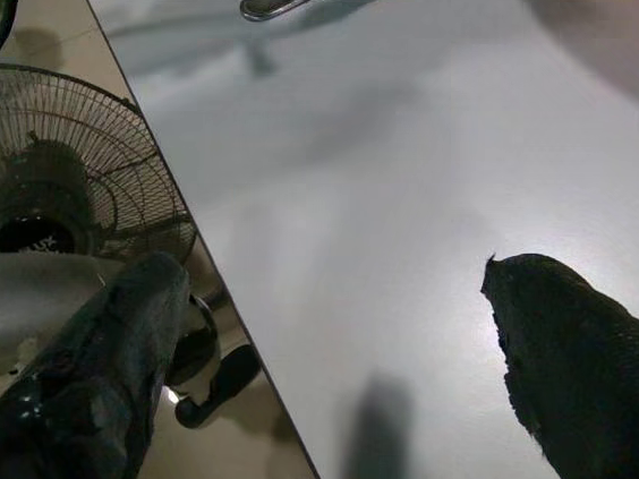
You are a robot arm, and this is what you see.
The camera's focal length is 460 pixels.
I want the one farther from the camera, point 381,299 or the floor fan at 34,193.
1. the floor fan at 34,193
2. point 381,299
1
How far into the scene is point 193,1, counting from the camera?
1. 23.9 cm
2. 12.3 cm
1
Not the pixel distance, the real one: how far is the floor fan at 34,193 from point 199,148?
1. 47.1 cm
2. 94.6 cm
1
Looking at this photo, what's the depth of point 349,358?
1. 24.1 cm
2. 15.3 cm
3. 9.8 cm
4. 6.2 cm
2
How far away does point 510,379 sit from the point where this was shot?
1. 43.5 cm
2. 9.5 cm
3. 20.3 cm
2
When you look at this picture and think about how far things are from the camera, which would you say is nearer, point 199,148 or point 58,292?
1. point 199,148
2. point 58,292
1
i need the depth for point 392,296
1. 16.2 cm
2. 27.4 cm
1
